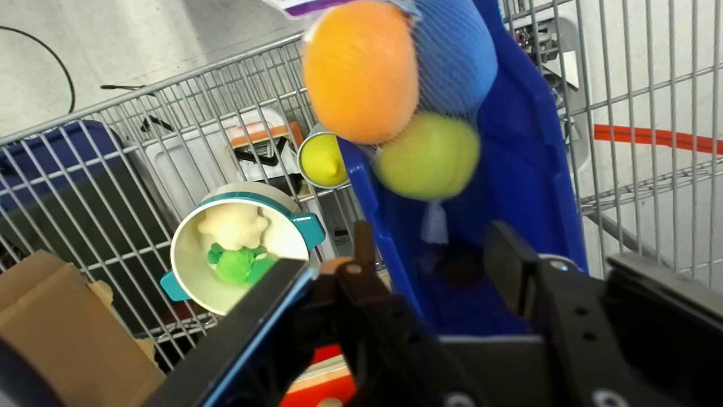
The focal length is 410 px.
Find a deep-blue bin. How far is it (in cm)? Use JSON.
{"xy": [518, 193], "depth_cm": 34.0}
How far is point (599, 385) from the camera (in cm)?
7.2
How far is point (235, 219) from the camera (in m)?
0.390
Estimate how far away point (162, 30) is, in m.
0.995
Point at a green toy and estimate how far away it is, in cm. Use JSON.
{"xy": [242, 270], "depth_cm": 40.9}
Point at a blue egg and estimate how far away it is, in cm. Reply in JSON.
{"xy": [453, 40], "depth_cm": 24.2}
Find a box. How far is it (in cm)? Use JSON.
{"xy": [61, 328], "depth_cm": 41.2}
